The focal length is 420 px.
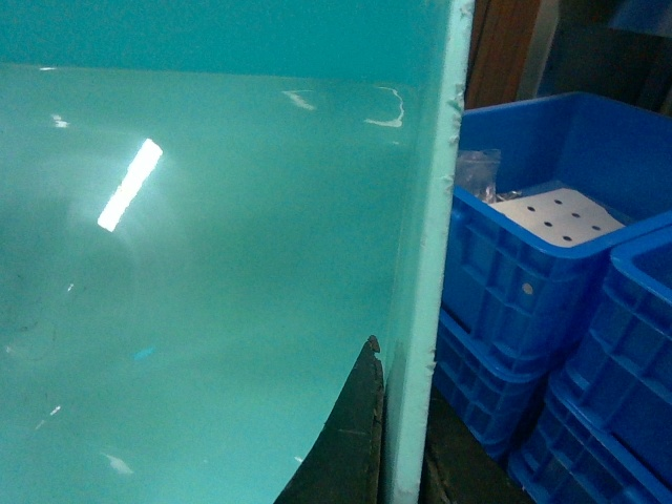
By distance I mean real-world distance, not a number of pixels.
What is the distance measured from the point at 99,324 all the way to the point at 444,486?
0.17 meters

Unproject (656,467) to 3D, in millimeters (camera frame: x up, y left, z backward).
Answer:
(-174, -266, -354)

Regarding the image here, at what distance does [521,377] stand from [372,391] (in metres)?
0.42

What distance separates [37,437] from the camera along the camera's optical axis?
0.581ft

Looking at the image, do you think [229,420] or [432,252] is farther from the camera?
[229,420]

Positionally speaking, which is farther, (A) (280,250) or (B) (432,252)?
(A) (280,250)

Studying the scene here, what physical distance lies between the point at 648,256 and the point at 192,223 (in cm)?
34.6

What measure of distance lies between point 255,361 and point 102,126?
118 mm

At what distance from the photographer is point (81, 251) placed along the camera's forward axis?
0.595 ft

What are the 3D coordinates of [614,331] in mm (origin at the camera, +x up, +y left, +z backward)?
(-57, -225, -344)

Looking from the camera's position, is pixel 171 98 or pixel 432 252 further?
pixel 171 98

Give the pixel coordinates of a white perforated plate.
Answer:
[557, 214]

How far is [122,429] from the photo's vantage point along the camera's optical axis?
0.563 feet

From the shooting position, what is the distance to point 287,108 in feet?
0.56

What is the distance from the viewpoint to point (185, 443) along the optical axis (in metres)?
0.17

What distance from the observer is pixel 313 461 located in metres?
0.06

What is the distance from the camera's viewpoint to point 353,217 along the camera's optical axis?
16.7cm

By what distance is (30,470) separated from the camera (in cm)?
17.4
